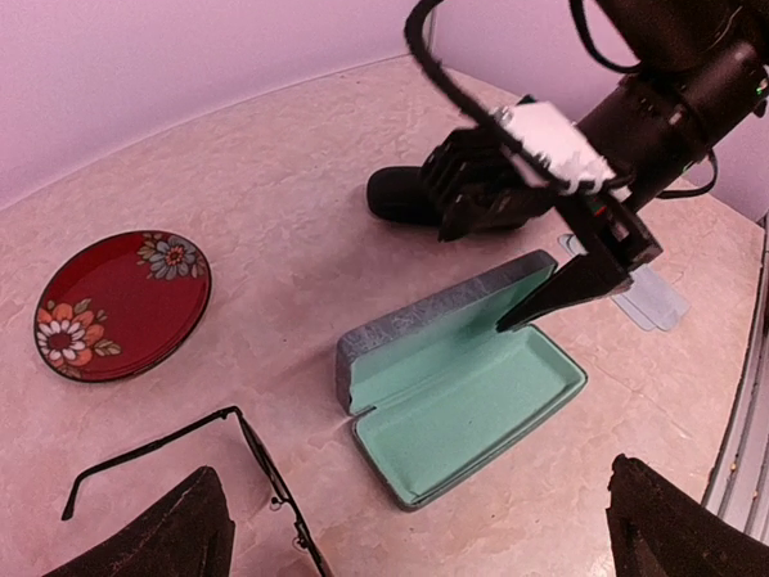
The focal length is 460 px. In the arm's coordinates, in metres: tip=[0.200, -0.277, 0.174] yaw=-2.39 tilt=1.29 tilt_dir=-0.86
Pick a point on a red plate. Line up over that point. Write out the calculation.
Red plate: pixel (121, 306)
Where the gripper would land: below the picture
Gap right in the picture ≈ -0.216 m
Gap up in the picture ≈ 0.176 m
Picture right, in the arm's axes = (cos(yaw), sin(yaw)) = (cos(-2.39), sin(-2.39)) = (-0.731, -0.683)
Picture up, in the arm's axes = (-sin(yaw), cos(yaw)) = (0.683, -0.731)
Move = gap right × picture right + gap up × picture up = -0.216 × (-0.731, -0.683) + 0.176 × (0.683, -0.731) = (0.278, 0.019) m
Goal = tip + move = (0.200, -0.277) + (0.278, 0.019) = (0.478, -0.258) m
Length of the move = √(0.278² + 0.019²) = 0.279 m
Lined up to begin with (within 0.02 m)? 0.279 ≥ 0.02, so no
